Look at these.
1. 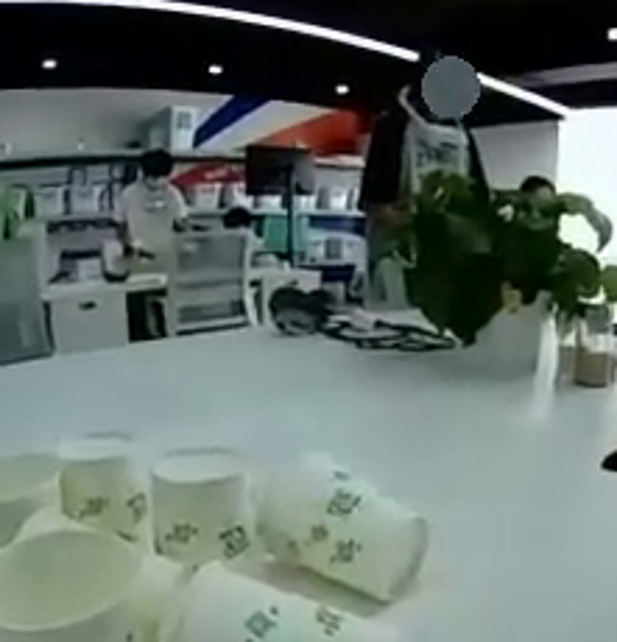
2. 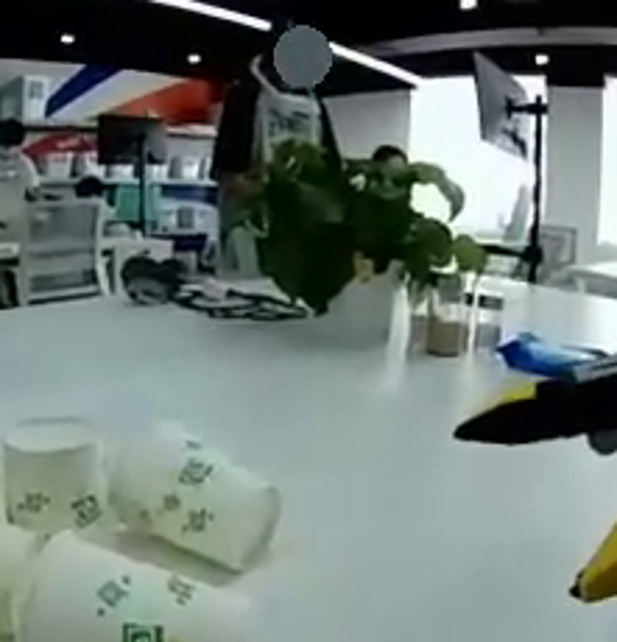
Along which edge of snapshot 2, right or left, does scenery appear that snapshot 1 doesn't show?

right

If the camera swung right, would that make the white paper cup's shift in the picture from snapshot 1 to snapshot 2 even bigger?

yes

